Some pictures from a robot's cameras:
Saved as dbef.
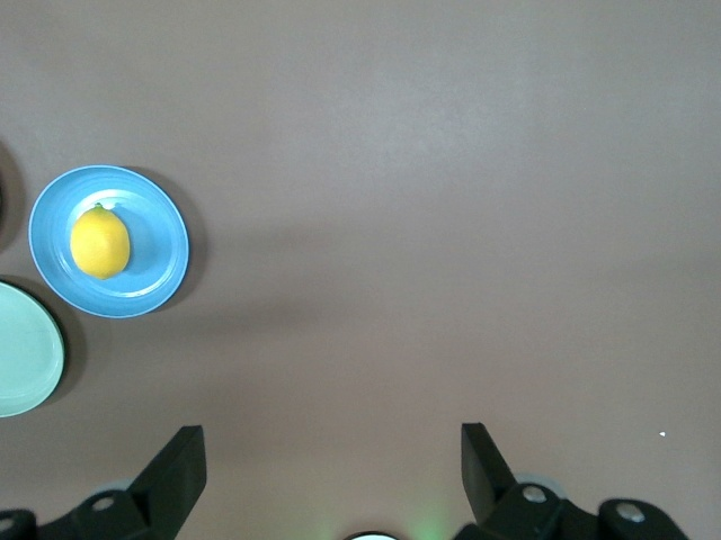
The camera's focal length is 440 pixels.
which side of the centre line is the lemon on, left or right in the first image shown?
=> left
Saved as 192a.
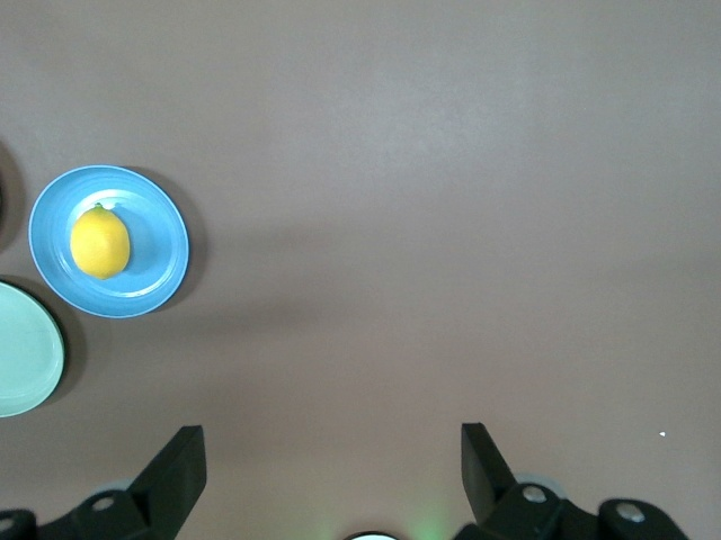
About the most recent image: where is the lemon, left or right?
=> left
